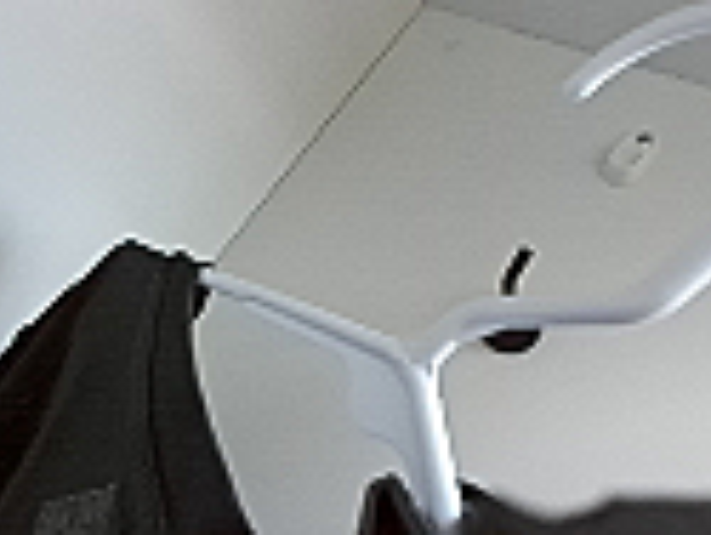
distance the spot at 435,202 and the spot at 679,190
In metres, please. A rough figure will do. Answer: Somewhere around 0.17 metres.
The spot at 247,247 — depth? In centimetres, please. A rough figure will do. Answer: It's 45 centimetres away.
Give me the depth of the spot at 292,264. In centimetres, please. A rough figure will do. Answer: I'd estimate 43 centimetres.
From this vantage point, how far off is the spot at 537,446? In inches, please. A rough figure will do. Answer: The depth is 13 inches.
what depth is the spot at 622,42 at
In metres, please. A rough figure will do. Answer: 0.40 metres.
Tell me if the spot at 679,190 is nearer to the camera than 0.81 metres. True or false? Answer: True.
